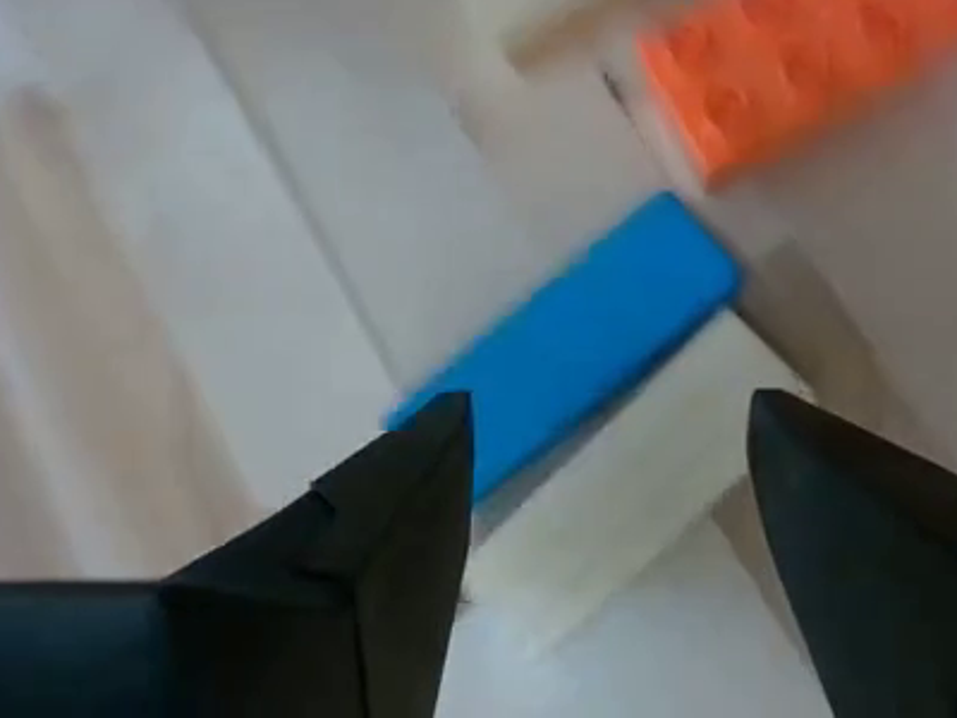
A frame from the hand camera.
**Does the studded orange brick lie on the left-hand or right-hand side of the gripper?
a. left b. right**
b

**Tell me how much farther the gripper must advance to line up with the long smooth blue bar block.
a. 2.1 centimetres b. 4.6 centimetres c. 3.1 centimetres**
b

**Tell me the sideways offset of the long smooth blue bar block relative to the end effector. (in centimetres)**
left 0.4 centimetres

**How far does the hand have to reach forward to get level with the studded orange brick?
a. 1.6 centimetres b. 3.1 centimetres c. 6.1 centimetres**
c

